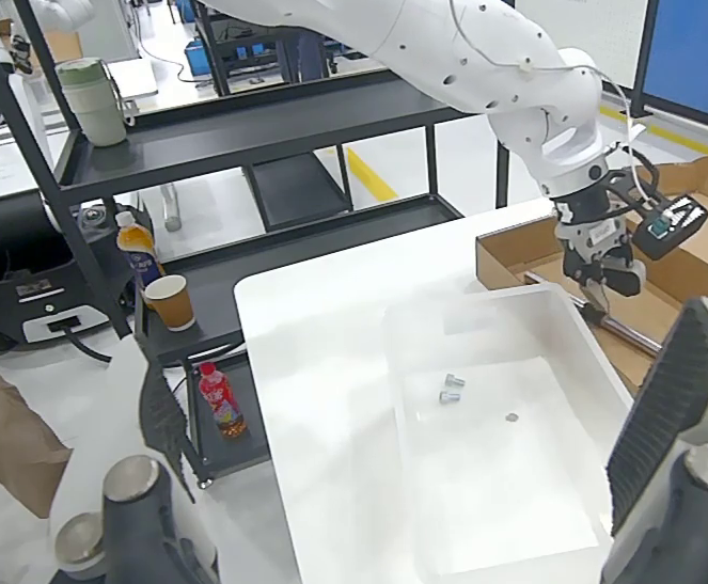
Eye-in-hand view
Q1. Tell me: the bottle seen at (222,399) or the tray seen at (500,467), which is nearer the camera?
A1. the tray

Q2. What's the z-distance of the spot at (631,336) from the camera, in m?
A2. 0.55 m

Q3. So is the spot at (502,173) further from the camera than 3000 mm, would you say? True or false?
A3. false

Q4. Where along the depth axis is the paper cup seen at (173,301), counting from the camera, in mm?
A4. 1143 mm

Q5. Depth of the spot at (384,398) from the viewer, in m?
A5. 0.54 m

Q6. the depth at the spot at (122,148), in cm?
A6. 103 cm

